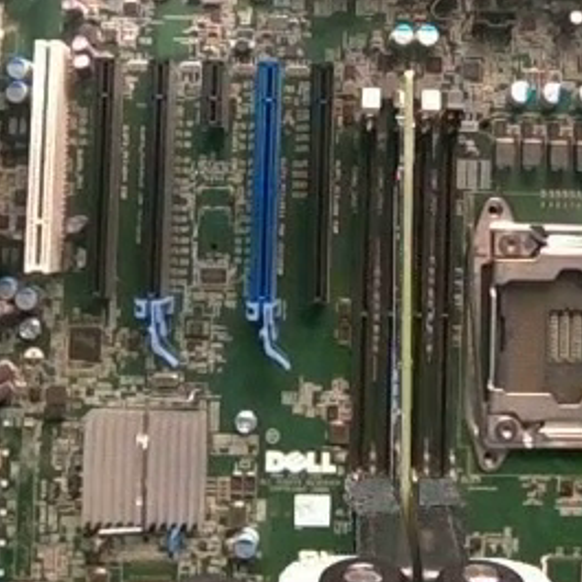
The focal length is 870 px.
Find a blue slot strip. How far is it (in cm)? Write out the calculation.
Position in the image: (264, 310)
Edge pixels: (260, 62), (268, 356)
Size in the image = sqrt((268 - 260)^2 + (356 - 62)^2) = 294 px
Real size: about 10.9 cm
Distance = focal length * real size / size in the image = 870 * 10.9 / 294 = 32.3 cm
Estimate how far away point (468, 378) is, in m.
0.330
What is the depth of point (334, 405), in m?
0.330
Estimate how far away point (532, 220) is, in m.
0.335
